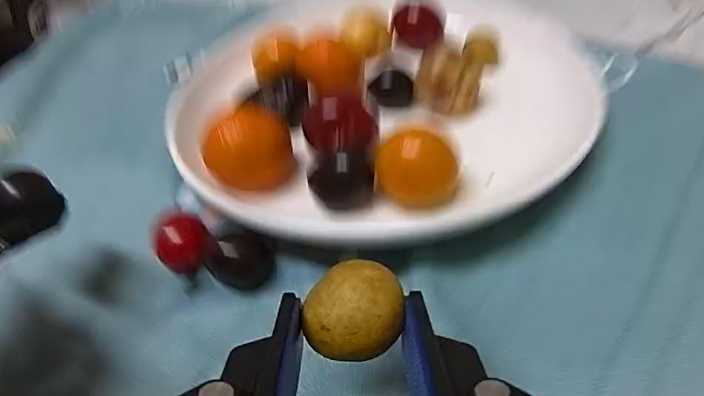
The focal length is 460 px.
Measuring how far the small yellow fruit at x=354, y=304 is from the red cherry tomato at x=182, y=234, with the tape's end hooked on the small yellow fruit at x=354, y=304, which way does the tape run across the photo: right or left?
left
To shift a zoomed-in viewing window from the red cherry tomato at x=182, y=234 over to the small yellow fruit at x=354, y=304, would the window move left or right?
right
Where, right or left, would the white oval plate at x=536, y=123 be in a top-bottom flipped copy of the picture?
right
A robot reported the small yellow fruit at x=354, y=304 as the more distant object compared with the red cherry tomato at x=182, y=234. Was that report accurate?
no
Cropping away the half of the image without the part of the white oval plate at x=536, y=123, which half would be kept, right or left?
right
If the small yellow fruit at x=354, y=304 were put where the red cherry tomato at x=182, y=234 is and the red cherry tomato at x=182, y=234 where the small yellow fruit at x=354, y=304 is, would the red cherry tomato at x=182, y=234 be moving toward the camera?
yes
